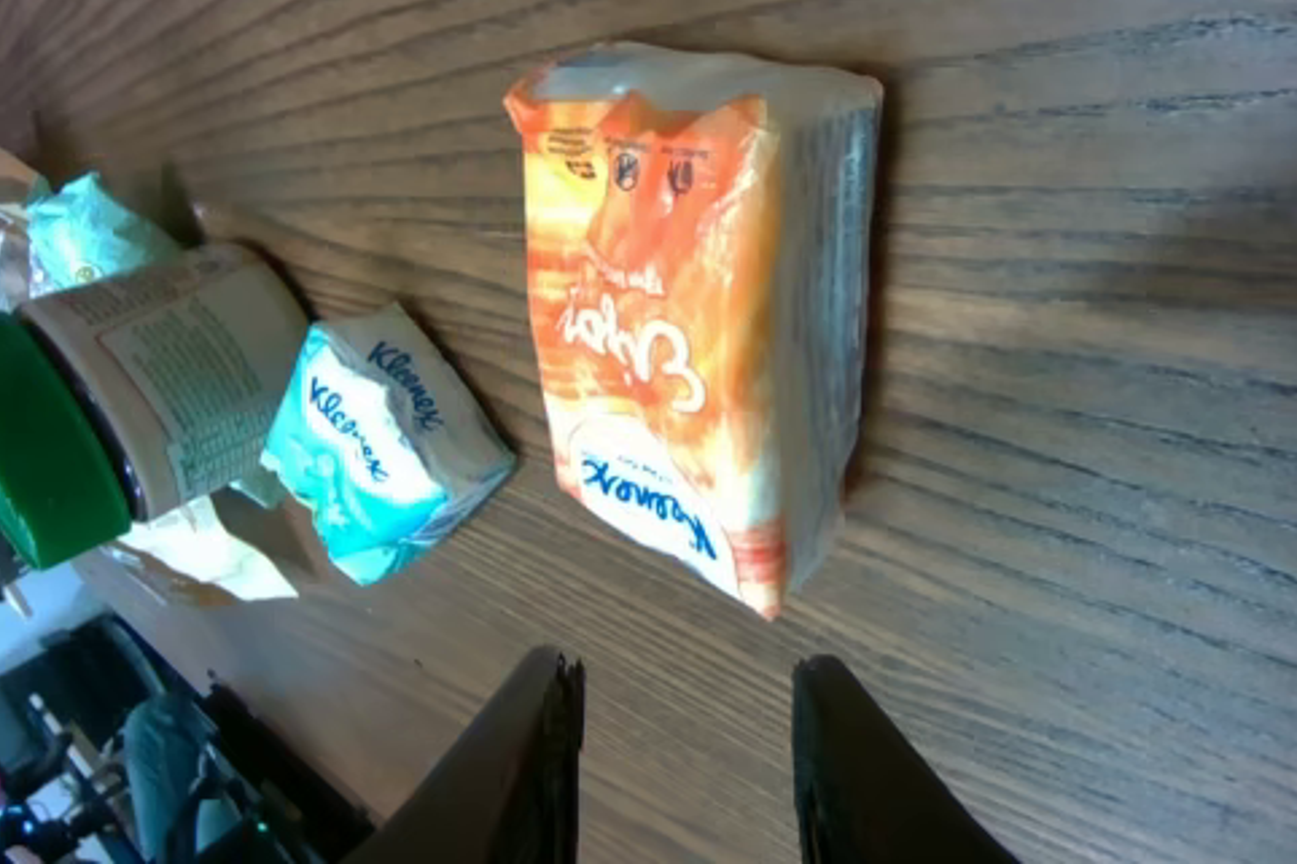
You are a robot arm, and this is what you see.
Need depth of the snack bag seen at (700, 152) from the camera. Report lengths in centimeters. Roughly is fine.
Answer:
10 centimeters
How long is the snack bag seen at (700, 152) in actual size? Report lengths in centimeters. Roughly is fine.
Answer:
7 centimeters
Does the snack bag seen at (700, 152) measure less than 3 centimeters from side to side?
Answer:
no
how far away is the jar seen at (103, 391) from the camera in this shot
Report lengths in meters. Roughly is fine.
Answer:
0.21 meters
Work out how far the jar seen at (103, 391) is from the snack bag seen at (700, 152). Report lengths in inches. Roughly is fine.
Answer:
7 inches
